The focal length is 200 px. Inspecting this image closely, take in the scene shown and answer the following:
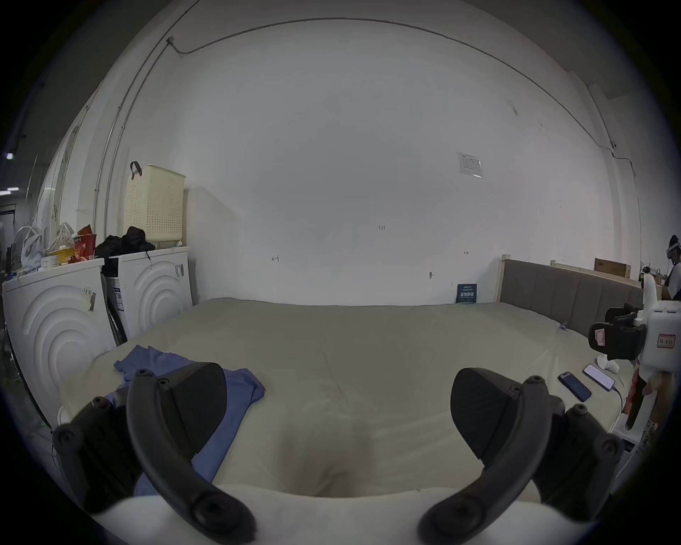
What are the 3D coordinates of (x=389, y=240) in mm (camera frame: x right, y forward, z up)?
(295, 1178, 196)

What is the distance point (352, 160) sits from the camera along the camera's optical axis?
1.103 metres

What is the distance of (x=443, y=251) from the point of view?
1.190 m

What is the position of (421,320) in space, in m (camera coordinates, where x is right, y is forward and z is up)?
(0.396, 0.923, -0.232)

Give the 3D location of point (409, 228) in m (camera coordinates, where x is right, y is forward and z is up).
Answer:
(0.420, 1.168, 0.274)

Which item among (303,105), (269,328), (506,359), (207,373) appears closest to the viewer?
(207,373)

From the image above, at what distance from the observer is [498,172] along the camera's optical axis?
1.104m

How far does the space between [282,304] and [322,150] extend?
0.977m

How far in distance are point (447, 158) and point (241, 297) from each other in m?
1.672

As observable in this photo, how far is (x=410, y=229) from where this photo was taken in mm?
1169

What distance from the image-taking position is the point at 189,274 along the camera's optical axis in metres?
1.201

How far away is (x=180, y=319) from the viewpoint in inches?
30.68

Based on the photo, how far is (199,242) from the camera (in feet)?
3.831

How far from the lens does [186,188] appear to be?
1101mm

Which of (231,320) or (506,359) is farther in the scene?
(231,320)

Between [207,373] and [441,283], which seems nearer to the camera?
[207,373]

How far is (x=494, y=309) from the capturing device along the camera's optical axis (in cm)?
98.7

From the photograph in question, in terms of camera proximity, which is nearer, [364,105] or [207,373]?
[207,373]

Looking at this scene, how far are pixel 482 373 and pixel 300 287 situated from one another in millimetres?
1188

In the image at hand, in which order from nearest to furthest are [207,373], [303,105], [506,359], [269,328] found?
[207,373] → [506,359] → [269,328] → [303,105]

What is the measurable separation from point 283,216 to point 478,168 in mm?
1410

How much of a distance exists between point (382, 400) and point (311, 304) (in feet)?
2.858

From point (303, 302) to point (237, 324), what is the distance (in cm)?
47.6
